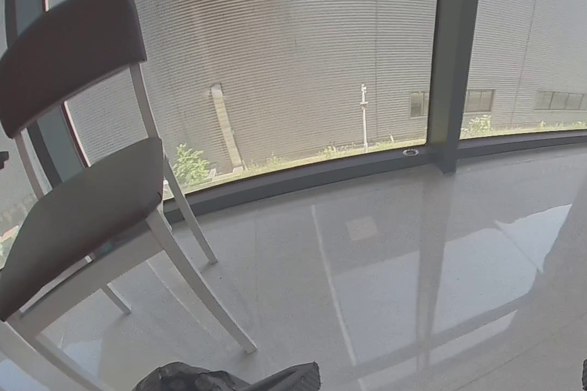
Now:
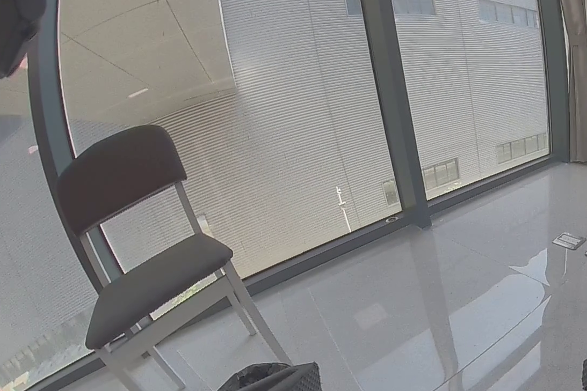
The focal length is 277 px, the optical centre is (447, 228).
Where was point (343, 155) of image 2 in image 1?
[372, 59]
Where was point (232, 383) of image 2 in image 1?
[153, 380]
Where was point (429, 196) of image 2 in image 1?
[462, 136]
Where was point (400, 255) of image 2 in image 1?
[409, 201]
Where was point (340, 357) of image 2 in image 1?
[305, 328]
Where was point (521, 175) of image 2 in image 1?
[570, 142]
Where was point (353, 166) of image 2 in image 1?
[381, 74]
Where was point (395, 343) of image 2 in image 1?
[374, 329]
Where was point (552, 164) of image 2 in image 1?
out of view
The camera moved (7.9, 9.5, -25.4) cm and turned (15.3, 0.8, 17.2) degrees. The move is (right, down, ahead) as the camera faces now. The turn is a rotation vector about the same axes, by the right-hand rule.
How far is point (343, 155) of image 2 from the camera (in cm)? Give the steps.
Same point in image 1: (372, 59)
Lens distortion: too large to triangulate
Depth ≈ 129.8 cm
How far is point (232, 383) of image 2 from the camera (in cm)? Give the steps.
Same point in image 1: (153, 380)
Lens distortion: too large to triangulate
Depth ≈ 41.5 cm
